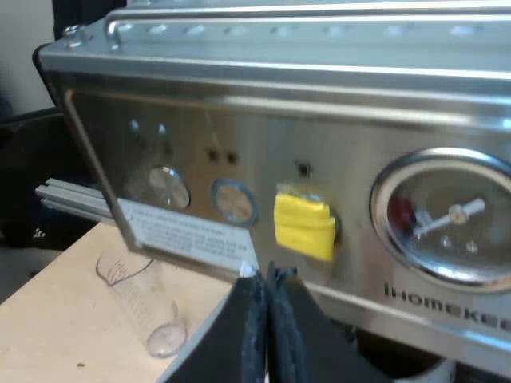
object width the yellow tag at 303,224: 21mm
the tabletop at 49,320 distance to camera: 544mm
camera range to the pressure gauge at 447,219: 137mm
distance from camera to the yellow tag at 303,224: 159mm
